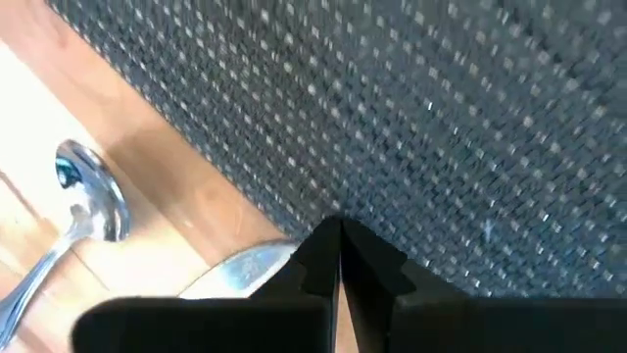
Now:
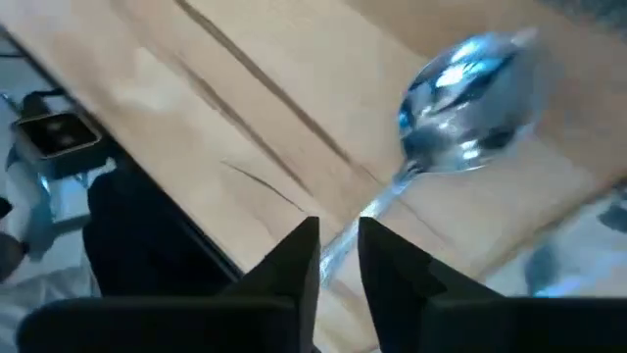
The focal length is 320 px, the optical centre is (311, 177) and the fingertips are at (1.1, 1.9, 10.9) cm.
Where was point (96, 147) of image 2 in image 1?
out of view
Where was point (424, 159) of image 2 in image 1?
[84, 223]
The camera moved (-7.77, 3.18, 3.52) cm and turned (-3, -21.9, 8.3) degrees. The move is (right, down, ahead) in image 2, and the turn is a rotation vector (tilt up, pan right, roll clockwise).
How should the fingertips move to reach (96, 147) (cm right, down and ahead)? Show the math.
Same point in image 1: out of view, so can't triangulate
Depth by eye ≈ 25.0 cm
Right of the camera ≈ -17.0 cm
Down from the camera ≈ -2.4 cm
Offset = (right, down, depth) - fingertips = (-17.0, -2.4, 25.0) - (1.1, 1.9, 10.9) = (-18.1, -4.3, 14.1) cm
Between the fingers? no
